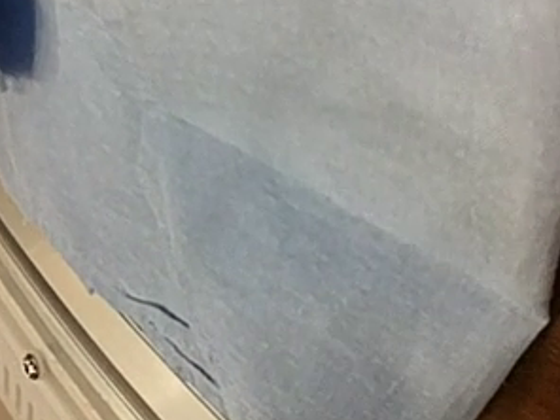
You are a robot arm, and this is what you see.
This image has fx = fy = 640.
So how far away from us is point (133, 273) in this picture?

The depth is 166 millimeters.

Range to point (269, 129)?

Around 111 millimeters.

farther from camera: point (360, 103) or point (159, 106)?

Point (159, 106), I'd say.

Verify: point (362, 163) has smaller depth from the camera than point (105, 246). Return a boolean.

true

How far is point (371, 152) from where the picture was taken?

It's roughly 95 millimeters from the lens.

